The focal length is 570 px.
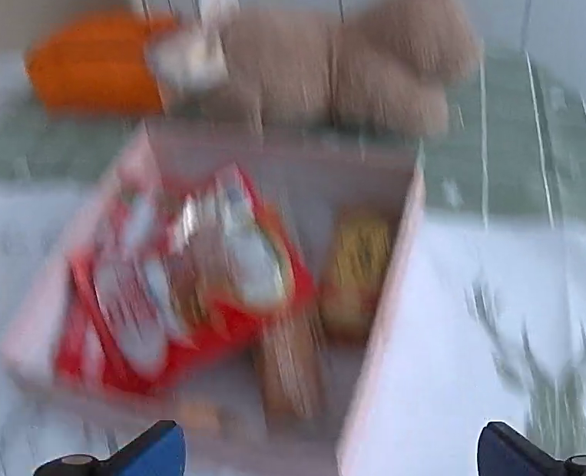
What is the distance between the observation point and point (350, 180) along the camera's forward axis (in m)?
0.365

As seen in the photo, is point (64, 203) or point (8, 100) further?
point (8, 100)

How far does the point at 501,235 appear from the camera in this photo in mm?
381

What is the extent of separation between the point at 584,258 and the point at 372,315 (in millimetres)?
159

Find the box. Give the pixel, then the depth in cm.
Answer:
[386, 308], 27.9 cm

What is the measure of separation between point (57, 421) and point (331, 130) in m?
0.300

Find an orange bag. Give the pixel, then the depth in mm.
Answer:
(91, 70), 486 mm

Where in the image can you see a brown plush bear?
(359, 54)

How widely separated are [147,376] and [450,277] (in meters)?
0.199

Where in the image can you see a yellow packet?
(359, 269)

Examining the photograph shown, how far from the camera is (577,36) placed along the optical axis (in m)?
1.117

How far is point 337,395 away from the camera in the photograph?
0.313 m

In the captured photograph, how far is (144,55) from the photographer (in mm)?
474

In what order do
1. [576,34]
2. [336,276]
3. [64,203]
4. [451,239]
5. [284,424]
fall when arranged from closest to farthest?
[284,424] → [336,276] → [451,239] → [64,203] → [576,34]

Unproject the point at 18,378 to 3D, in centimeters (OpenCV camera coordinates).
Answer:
(-15.6, 7.6, 29.0)

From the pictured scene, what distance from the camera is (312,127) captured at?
448 mm

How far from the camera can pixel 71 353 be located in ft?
1.030

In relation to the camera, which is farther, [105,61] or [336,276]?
[105,61]

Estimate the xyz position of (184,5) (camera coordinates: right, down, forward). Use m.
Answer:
(-0.265, -0.566, 1.295)

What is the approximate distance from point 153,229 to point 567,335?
10.44 inches

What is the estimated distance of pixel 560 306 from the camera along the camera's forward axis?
0.337m
